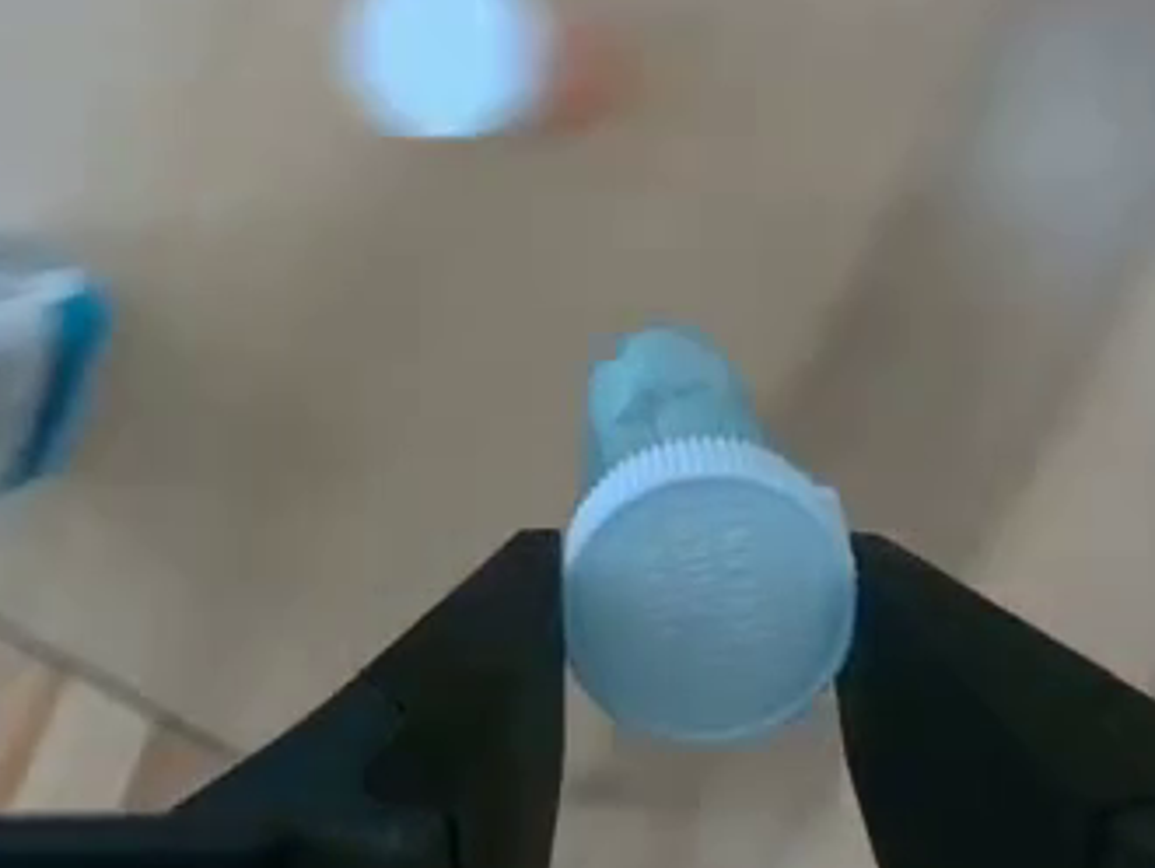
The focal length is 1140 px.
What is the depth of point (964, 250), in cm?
25.9
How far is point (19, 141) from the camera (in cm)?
24.1
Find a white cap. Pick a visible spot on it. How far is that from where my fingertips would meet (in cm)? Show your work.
Where the fingertips would meet: at (703, 583), depth ≈ 11.0 cm
White cap: at (708, 547), depth ≈ 10.1 cm
Forward = object depth - fingertip depth = 10.1 - 11.0 = -0.9 cm
Right of the fingertips ≈ 0.0 cm
Down from the fingertips ≈ -0.5 cm
Distance = sqrt(forward^2 + right^2 + down^2) = sqrt((-0.9)^2 + 0.0^2 + (-0.5)^2) = 1.0 cm
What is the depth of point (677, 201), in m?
0.222
